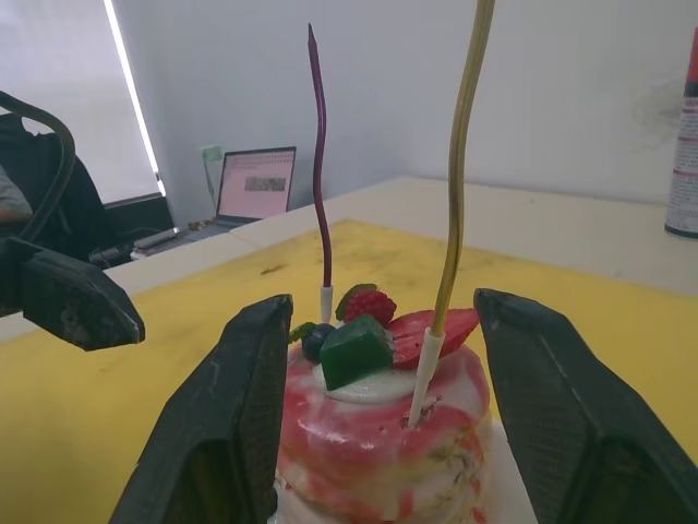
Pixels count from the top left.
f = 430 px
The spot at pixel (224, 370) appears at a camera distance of seven centimetres.
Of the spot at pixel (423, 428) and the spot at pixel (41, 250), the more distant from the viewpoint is the spot at pixel (41, 250).
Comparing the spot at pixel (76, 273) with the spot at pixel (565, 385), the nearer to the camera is the spot at pixel (565, 385).
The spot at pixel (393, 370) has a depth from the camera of thirteen centimetres.
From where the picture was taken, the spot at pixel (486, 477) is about fourteen centimetres away.
